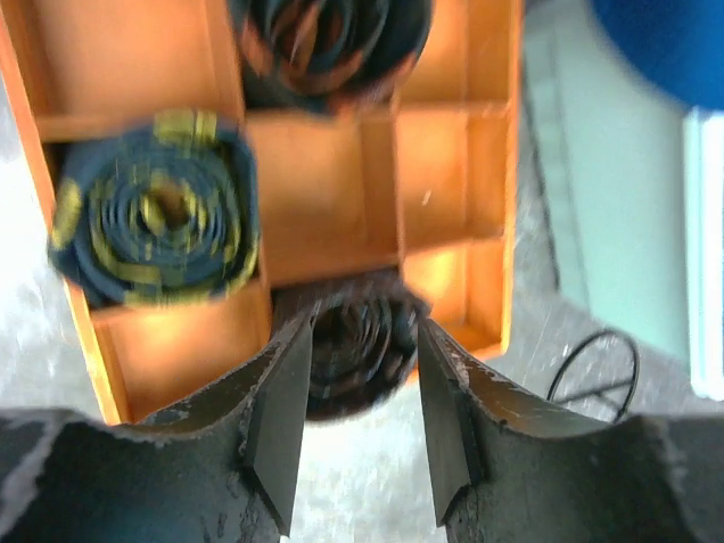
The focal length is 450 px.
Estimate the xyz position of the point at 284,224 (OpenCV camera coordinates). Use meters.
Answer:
(-0.049, -0.029, 0.281)

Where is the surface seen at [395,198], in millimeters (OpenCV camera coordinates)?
(20, -43, 264)

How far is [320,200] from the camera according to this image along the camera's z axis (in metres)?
0.287

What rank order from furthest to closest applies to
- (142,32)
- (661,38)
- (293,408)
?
(142,32) > (661,38) > (293,408)

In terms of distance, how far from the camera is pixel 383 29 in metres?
0.216

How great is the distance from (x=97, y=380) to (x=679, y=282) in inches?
13.00

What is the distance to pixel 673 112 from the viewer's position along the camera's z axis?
8.72 inches

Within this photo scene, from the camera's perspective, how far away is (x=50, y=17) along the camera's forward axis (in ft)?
0.681

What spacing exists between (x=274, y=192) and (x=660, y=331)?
27.6cm

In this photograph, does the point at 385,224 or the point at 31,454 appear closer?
the point at 31,454

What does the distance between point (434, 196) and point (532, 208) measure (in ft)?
0.338

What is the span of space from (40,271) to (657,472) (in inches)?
10.97

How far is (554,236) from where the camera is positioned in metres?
0.375

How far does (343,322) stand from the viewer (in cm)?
28.6

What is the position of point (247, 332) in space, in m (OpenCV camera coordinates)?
(-0.074, 0.040, 0.290)

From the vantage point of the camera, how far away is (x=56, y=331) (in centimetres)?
24.4

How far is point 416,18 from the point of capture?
20.9 cm

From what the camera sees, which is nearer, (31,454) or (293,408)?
(31,454)

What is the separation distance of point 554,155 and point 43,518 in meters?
0.357

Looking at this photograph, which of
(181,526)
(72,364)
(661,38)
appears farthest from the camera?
(72,364)

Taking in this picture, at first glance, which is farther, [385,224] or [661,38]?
[385,224]

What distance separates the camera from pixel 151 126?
182 millimetres

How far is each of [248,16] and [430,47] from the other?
0.142 m
